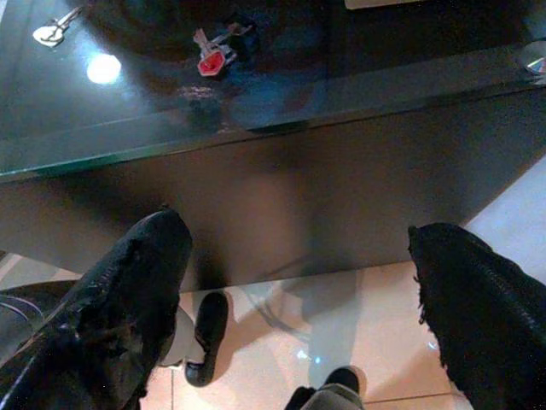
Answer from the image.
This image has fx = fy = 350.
Operator: Seen from the camera, which is farther off, the spot at (186, 157) or the spot at (149, 307)?
Robot: The spot at (186, 157).
Operator: If I drew a straight line from the spot at (503, 327) to the spot at (149, 307), how long would it be?
Robot: 71 mm.
Operator: Find the depth of the spot at (31, 144).
Robot: 297 mm.
Operator: Give the 3D distance separating the spot at (186, 157) and the spot at (458, 293).
Robot: 249 mm.
Operator: Okay, how far behind the spot at (458, 293) does the spot at (113, 116) sit?
Robot: 211 mm.
Operator: Distance of the spot at (119, 271) from the lens?
Robot: 69 mm.
